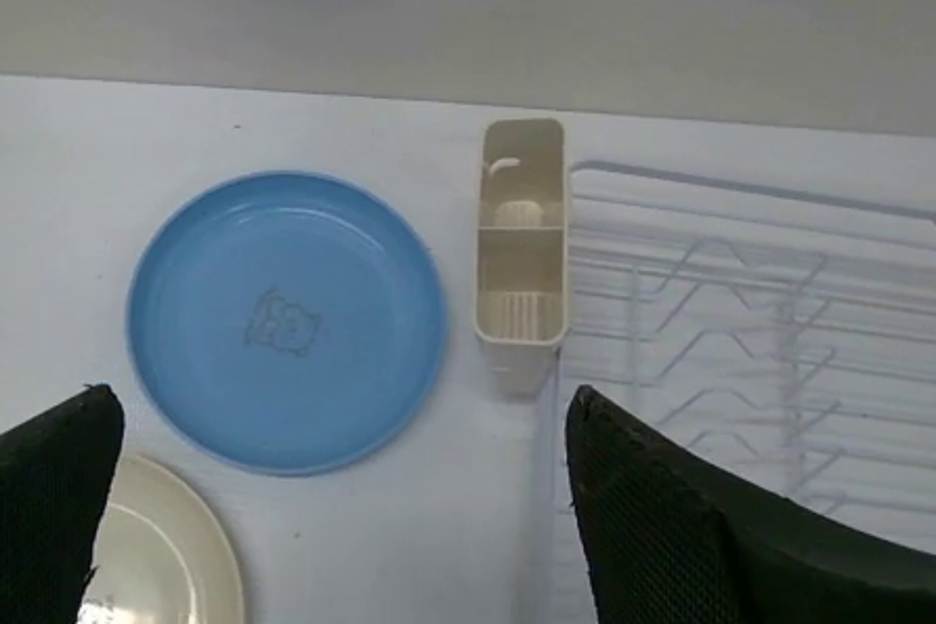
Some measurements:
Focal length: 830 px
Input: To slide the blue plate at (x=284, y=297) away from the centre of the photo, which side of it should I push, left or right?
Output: Right
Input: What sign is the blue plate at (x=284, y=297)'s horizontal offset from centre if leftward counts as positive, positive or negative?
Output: Positive
